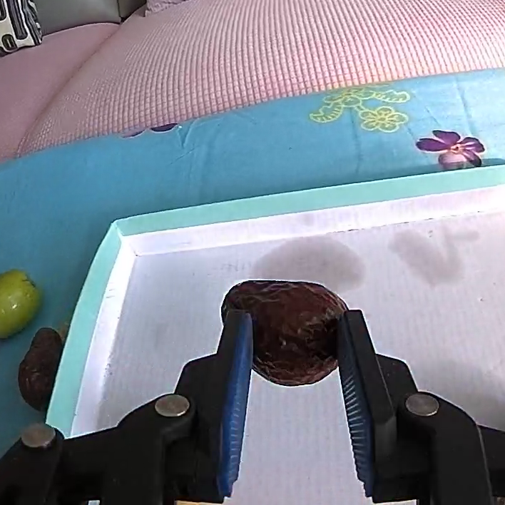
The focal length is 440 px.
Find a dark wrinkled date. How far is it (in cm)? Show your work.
Position in the image: (293, 314)
Endpoints: (280, 383), (285, 281)
Apparent span = sqrt((285 - 280)^2 + (383 - 281)^2) = 102 px
Real span: about 3.2 cm
Distance = focal length * real span / apparent span = 440 * 3.2 / 102 = 13.8 cm
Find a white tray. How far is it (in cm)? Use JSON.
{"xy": [499, 282], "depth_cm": 20.8}
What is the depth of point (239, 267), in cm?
24.8
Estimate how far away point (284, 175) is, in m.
0.299
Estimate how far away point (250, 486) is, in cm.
15.9
